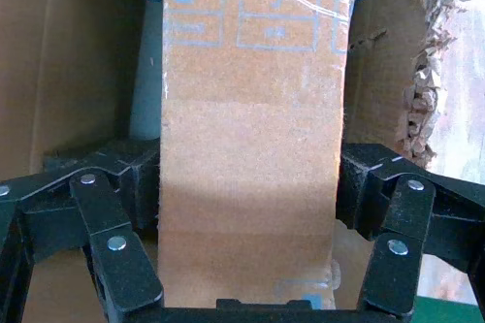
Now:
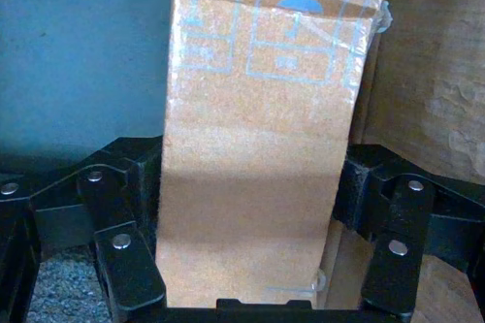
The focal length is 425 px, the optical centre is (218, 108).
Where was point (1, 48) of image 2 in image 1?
[160, 80]
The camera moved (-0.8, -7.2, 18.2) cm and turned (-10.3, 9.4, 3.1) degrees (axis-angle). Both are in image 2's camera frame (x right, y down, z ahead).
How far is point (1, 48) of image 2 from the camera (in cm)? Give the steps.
Match in image 1: (160, 80)
Lens distortion: small
Corrected for the turn = (160, 80) rotated by (10.3, -9.4, -3.1) degrees = (80, 4)
Parallax in x = 80 − 1 = 79 px
Pixels from centre = 80 − 218 = -138 px
Depth = (focal length × move right − pixels from centre × move ahead) / parallax = (425 × (-0.8) − (-138) × 18.2) / 79 = (-340 − (-2511.6)) / 79 = 2171.6 / 79 = 27.5 cm
